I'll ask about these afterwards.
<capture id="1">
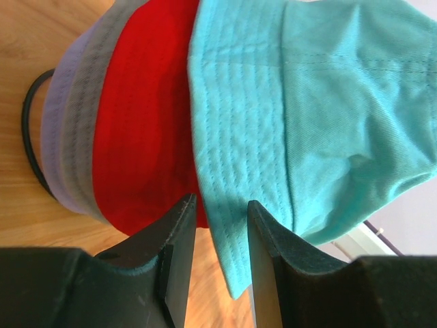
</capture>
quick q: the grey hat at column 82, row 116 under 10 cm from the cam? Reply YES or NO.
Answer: NO
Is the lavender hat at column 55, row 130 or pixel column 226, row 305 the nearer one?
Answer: the lavender hat at column 55, row 130
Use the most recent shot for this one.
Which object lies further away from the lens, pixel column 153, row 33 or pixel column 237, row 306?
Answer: pixel column 237, row 306
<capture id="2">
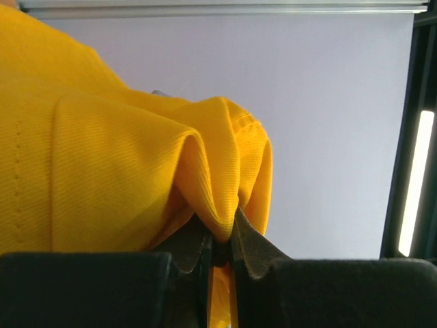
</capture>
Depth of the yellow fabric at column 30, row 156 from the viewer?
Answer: ~8.8 cm
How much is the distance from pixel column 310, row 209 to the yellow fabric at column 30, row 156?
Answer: ~86.8 cm
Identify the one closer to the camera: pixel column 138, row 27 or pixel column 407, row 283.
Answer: pixel column 407, row 283
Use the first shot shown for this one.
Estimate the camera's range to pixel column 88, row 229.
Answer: ~27.4 cm
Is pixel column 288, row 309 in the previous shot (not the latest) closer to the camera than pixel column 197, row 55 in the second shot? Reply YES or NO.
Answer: YES
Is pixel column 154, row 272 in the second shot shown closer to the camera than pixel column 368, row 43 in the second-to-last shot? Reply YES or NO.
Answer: YES
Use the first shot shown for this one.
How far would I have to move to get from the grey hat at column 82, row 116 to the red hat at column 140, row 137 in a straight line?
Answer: ~3.7 cm
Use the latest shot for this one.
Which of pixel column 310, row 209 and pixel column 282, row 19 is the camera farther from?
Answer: pixel column 310, row 209
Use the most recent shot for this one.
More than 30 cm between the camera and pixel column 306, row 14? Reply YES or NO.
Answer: YES
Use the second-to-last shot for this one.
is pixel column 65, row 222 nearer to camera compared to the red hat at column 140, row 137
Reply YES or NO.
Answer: NO
